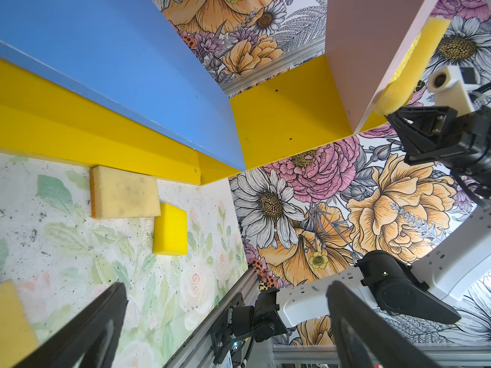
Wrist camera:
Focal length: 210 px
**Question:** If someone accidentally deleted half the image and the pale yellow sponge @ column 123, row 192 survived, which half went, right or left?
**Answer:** right

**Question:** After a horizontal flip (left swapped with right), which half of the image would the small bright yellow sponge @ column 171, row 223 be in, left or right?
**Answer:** right

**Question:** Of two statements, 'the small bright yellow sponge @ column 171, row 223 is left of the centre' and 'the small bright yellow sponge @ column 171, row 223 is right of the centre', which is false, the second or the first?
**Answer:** the second

